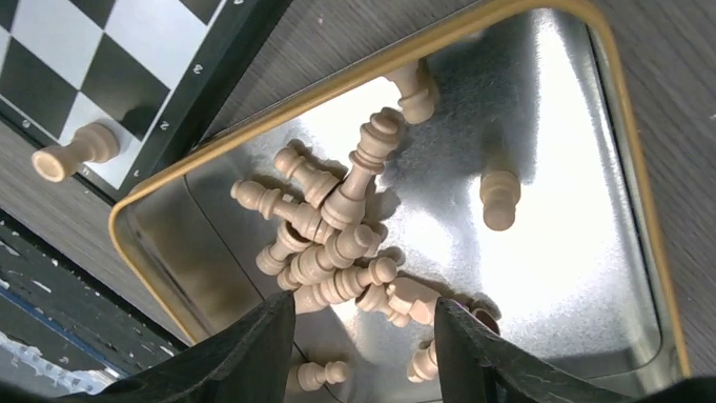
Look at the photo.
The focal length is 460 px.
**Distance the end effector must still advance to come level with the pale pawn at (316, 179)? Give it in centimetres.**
About 6.3 cm.

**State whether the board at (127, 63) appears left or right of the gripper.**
Left.

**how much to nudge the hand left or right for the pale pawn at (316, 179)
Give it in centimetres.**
2.0 cm to the left.

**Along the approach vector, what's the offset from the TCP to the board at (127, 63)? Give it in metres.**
About 0.090 m.

